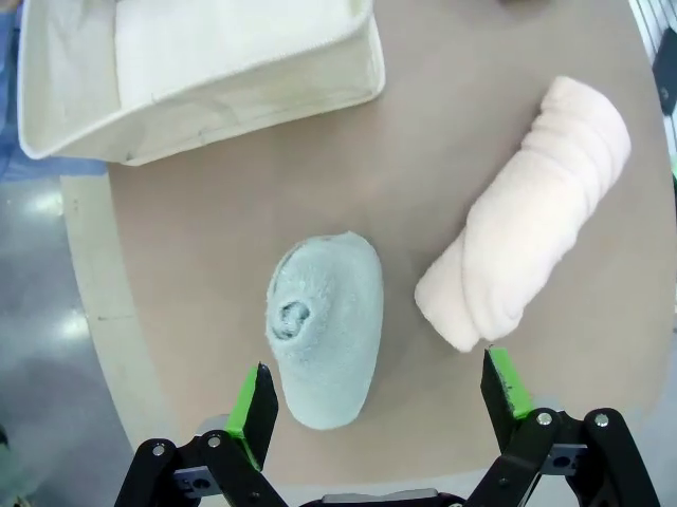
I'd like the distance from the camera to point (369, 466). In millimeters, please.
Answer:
Approx. 377 millimeters
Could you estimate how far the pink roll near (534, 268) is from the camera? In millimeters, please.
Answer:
Approx. 242 millimeters
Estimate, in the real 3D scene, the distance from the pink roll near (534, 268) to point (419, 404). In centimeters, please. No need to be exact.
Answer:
Approx. 19 centimeters
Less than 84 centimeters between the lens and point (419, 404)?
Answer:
Yes
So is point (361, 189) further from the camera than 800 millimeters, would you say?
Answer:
No
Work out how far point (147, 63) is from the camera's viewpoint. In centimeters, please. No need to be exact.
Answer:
Approx. 33 centimeters
